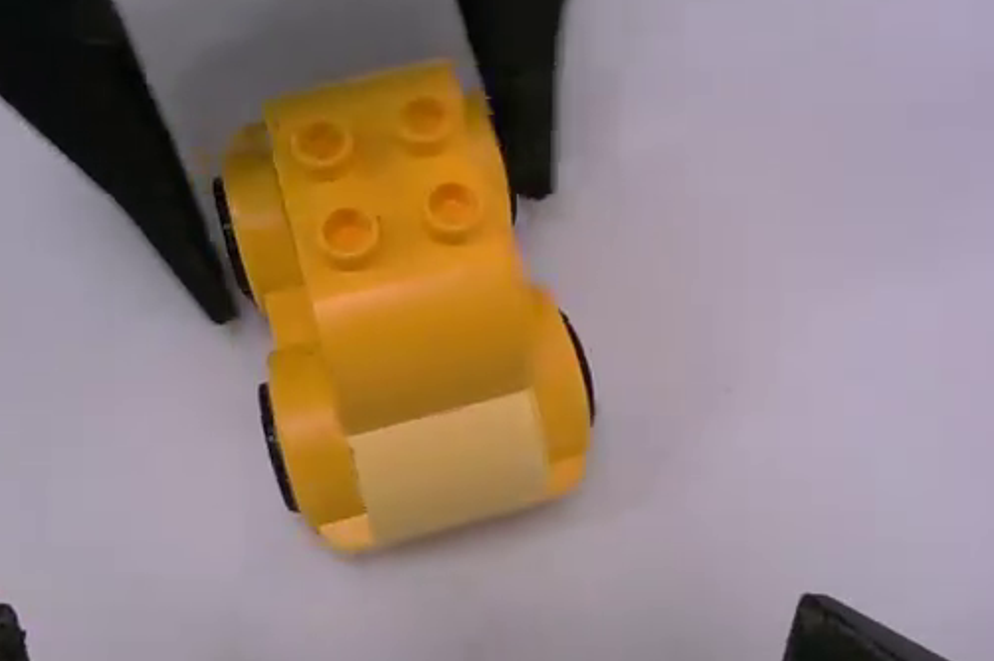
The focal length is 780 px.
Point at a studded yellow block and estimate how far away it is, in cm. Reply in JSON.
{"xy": [428, 392], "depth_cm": 12.3}
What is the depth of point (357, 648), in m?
0.152
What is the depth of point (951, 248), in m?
0.177
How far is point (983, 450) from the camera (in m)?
0.162
